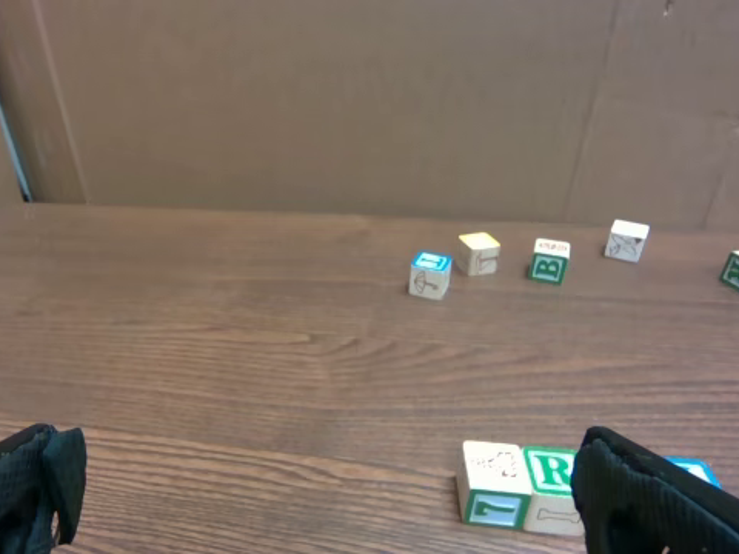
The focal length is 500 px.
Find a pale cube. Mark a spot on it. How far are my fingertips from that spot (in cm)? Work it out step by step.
Where the fingertips would meet: pixel (303, 455), depth ≈ 9.5 cm
Pale cube: pixel (630, 233), depth ≈ 47.9 cm
Ahead = object depth - fingertip depth = 47.9 - 9.5 = 38.4 cm
Right of the fingertips ≈ 31.2 cm
Down from the fingertips ≈ -7.8 cm
Straight-line distance = √(ahead² + right² + down²) = √(38.4² + 31.2² + (-7.8)²) = 50.1 cm
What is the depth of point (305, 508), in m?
0.27
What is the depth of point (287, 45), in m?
0.55
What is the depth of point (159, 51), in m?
0.58
